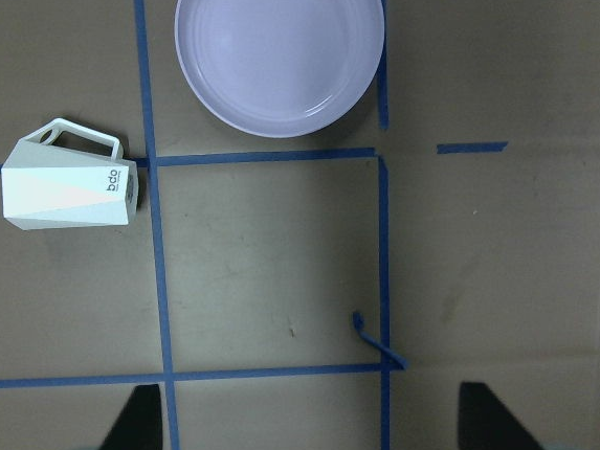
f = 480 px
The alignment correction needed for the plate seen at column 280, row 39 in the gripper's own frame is 0.3 in left and 7.7 in up.
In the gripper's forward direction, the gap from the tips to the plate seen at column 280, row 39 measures 13.4 in.
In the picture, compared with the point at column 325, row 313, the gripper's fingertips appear lower.
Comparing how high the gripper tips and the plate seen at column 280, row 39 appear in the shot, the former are lower.
